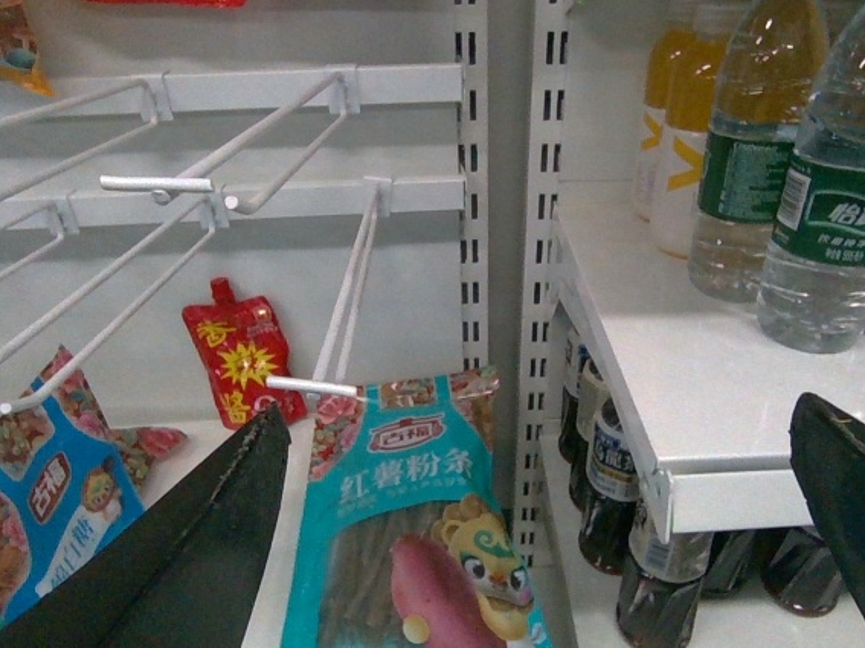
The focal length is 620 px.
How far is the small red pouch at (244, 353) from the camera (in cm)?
65.0
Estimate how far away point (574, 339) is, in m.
0.63
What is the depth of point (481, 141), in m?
0.58
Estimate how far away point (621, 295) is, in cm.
44.7
